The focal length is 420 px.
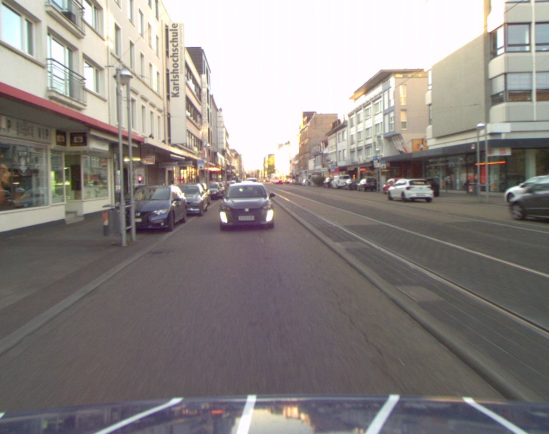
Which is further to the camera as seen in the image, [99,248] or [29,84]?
[29,84]

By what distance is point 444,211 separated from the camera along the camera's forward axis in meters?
19.7

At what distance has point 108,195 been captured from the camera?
755 inches

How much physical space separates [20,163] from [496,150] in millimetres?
26051

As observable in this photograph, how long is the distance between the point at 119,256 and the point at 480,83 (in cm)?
2918

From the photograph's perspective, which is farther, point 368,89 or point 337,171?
point 337,171

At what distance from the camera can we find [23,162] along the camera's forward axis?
13.1m

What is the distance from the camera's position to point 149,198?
15.4 meters

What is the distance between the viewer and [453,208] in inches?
834

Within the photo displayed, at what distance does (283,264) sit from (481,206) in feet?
59.0

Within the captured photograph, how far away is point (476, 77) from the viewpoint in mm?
30431

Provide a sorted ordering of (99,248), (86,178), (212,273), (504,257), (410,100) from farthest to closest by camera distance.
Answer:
1. (410,100)
2. (86,178)
3. (99,248)
4. (504,257)
5. (212,273)

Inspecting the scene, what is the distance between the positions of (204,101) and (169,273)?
177 ft

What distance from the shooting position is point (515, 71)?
89.8ft

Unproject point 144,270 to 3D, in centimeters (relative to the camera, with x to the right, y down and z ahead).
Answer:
(-255, 101, 815)

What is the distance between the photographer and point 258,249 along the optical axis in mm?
10254

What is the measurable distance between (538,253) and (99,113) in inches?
663

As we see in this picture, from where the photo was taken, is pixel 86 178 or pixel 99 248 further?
pixel 86 178

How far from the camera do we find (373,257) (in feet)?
27.8

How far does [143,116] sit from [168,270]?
65.6ft

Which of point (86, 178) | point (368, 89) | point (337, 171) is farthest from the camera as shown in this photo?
point (337, 171)

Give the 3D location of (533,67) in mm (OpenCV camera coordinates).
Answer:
(16566, -9670, 27365)

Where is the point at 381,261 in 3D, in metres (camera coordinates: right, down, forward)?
(1.95, 0.80, 8.01)
